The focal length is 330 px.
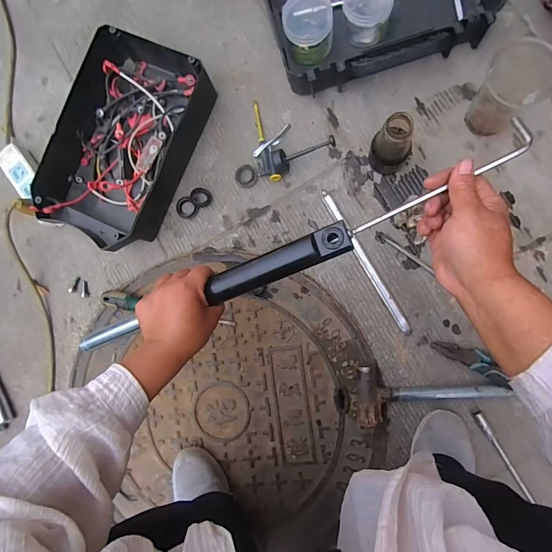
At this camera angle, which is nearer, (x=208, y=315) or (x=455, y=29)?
(x=208, y=315)

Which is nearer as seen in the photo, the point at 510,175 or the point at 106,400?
the point at 106,400

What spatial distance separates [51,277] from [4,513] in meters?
0.543

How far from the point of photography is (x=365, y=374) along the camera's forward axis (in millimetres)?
543

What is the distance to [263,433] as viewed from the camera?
603 millimetres

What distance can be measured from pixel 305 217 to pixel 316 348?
0.241 metres

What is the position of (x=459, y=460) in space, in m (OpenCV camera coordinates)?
(0.290, 0.292, 0.498)

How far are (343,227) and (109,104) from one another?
0.582 metres

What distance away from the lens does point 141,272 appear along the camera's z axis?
660mm

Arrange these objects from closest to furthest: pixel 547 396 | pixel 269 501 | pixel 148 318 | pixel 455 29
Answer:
pixel 547 396 → pixel 148 318 → pixel 455 29 → pixel 269 501

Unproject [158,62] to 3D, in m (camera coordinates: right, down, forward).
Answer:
(-0.223, -0.406, 0.659)

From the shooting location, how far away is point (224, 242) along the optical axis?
630 millimetres

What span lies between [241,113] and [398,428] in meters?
0.645

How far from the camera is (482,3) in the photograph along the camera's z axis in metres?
0.575

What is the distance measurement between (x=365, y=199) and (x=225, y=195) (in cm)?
26.1

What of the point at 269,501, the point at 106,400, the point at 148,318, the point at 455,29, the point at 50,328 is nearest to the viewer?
the point at 106,400

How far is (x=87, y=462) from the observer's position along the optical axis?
28.3cm

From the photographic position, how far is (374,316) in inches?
22.66

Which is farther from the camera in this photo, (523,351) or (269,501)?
(269,501)

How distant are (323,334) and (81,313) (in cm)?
48.1

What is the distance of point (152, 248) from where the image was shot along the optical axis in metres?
0.653

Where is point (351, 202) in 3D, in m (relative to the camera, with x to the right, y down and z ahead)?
(0.138, -0.132, 0.598)

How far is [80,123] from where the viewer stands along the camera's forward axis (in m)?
0.649
